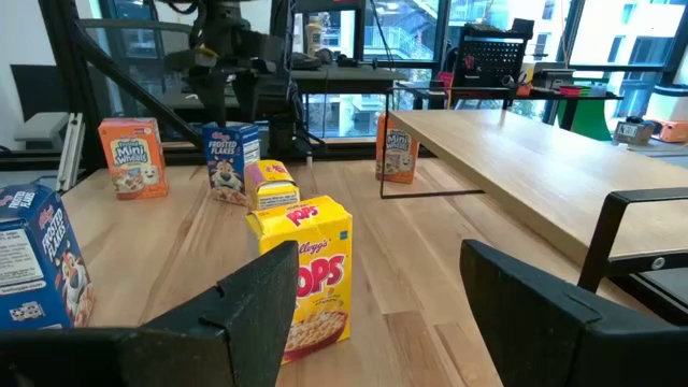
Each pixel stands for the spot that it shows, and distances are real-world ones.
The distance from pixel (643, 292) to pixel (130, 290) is 54.4 cm.
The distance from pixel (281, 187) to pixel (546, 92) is 251.4 cm.
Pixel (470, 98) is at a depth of 220.3 cm.
